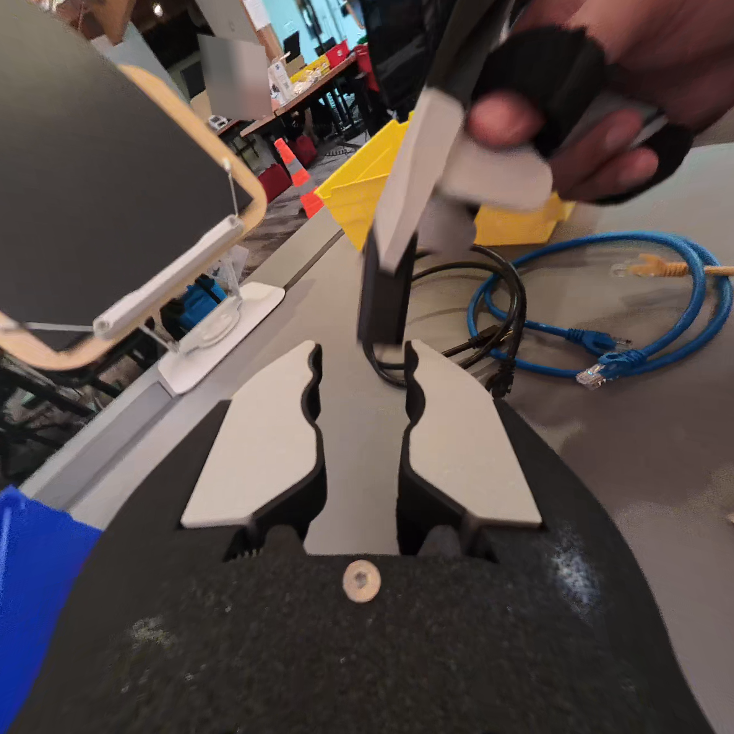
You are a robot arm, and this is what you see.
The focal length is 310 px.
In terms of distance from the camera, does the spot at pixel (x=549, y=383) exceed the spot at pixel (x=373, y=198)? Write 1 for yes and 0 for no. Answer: 0
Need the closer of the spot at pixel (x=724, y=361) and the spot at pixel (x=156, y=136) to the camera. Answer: Going with the spot at pixel (x=724, y=361).
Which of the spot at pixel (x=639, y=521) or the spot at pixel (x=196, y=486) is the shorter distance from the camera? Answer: The nearer one is the spot at pixel (x=196, y=486).
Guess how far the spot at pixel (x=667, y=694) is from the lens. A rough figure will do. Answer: I'd say 0.04 m.
